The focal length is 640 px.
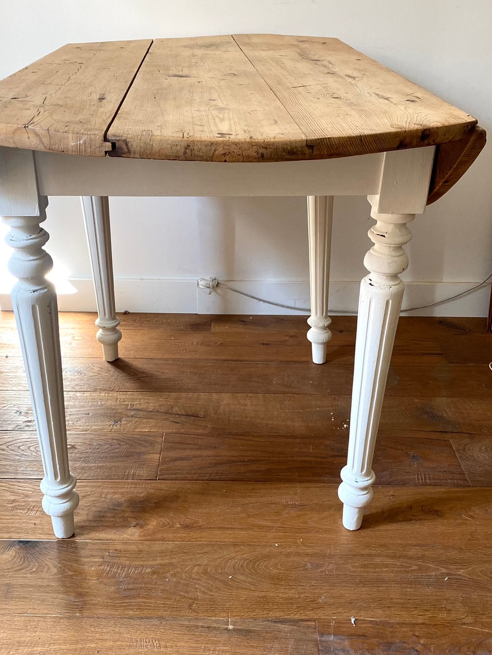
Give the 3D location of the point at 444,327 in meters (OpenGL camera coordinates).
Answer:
(0.58, 0.00, -1.90)

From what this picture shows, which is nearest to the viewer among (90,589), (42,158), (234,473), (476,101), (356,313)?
(42,158)

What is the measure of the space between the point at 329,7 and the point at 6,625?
4.97 ft

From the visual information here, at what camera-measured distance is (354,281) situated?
192cm

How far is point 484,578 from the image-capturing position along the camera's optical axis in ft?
3.52

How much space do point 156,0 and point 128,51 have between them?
30cm

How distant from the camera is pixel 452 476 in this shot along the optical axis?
4.29 feet

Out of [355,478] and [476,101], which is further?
[476,101]

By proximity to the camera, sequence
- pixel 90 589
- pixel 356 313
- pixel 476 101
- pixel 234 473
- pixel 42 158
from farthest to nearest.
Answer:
pixel 356 313 → pixel 476 101 → pixel 234 473 → pixel 90 589 → pixel 42 158

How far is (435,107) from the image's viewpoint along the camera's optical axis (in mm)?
897

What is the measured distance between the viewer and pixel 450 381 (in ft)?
5.36

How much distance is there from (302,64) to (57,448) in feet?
2.71

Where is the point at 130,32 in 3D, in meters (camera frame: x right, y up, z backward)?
(-0.29, 0.74, -1.62)

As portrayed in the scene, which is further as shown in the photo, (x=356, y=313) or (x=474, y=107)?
(x=356, y=313)

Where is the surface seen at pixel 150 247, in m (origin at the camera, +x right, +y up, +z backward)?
(-0.28, 0.23, -1.87)

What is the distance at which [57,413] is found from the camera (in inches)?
40.7

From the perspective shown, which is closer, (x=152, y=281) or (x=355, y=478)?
(x=355, y=478)

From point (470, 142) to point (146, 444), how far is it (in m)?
0.89

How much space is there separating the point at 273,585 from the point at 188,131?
2.36 ft

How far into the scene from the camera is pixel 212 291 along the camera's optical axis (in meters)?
1.92

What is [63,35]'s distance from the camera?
5.30 feet

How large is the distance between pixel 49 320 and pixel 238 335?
36.0 inches

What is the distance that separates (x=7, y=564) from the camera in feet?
3.51
